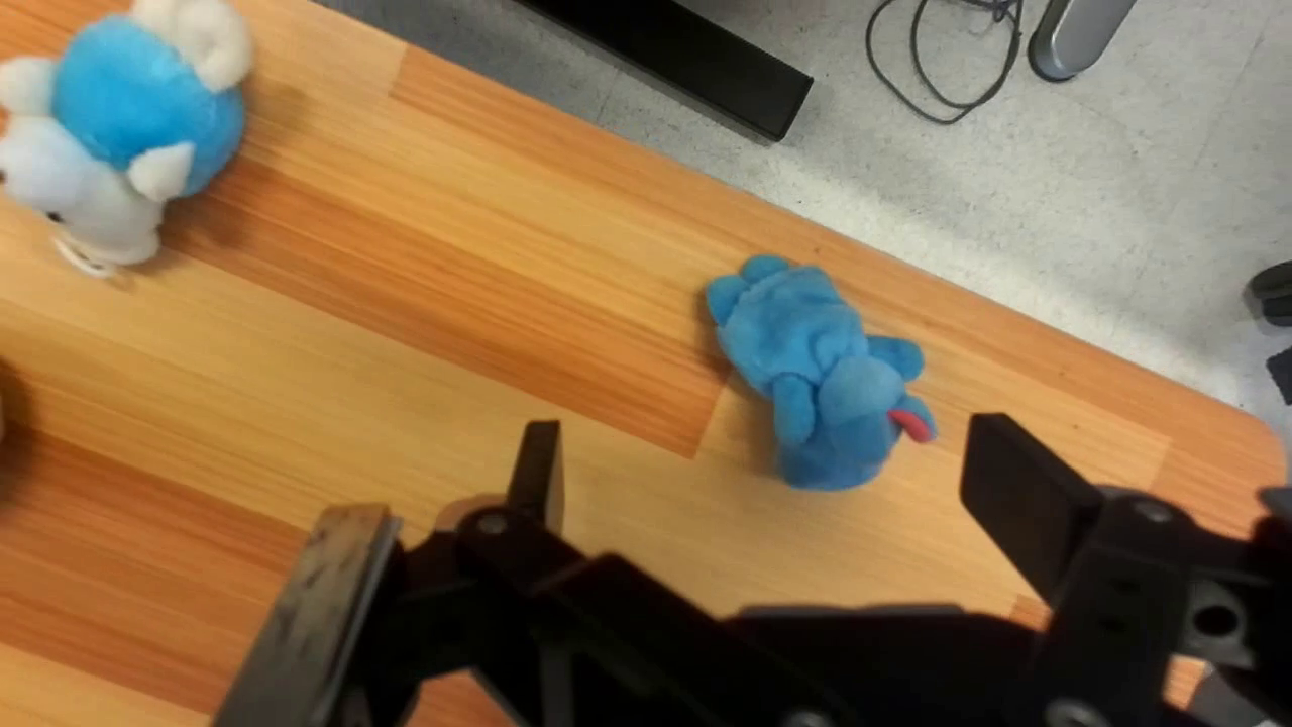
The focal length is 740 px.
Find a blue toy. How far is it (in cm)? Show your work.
Pixel: (809, 353)
Edges: (777, 256), (878, 472)
Span in pixels = √((878 - 777)² + (472 - 256)²) = 238 px
Real span ≈ 6.7 cm
Depth = focal length × real span / span in pixels = 740 × 6.7 / 238 = 20.8 cm
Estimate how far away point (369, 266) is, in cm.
20.8
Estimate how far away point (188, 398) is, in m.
0.21
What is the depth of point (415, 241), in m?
0.21
